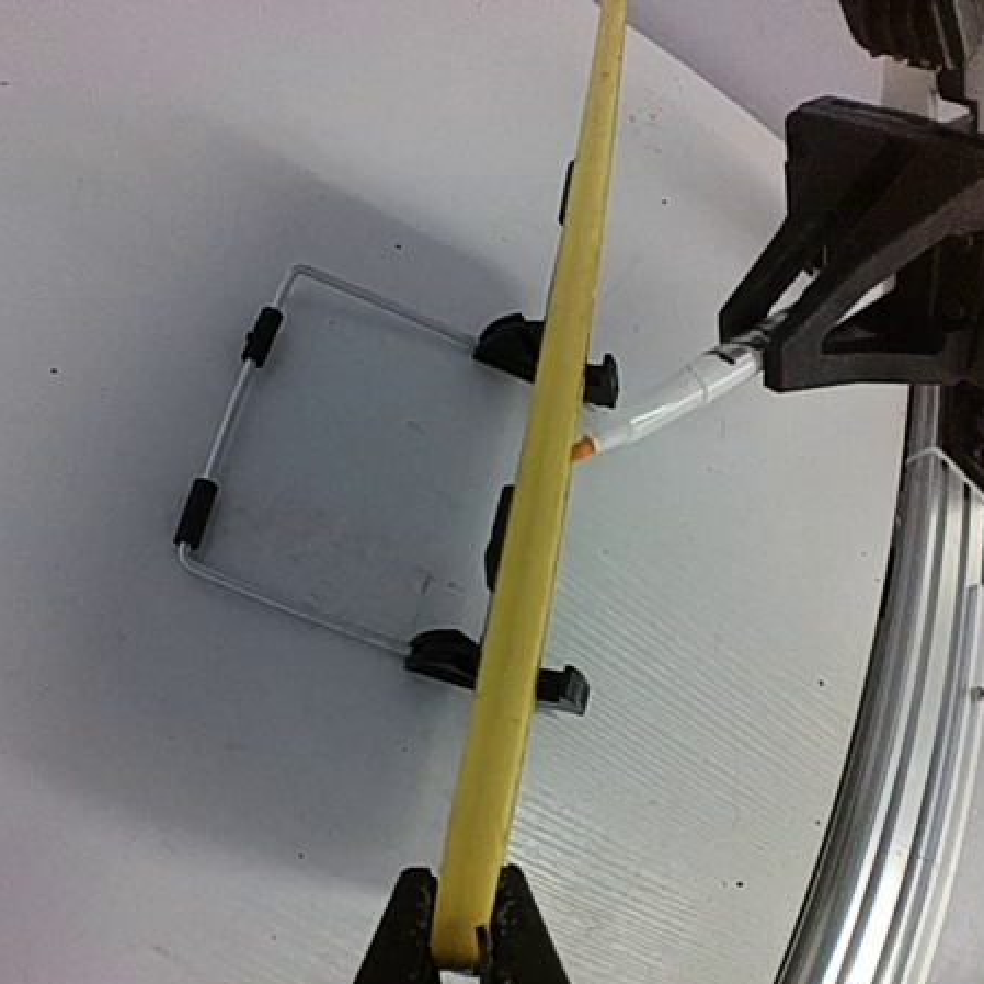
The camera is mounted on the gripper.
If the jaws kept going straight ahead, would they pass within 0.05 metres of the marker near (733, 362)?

no

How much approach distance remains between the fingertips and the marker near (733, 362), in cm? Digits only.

9.2

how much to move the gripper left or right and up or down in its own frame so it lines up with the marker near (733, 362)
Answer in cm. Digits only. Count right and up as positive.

(5.8, 5.0)

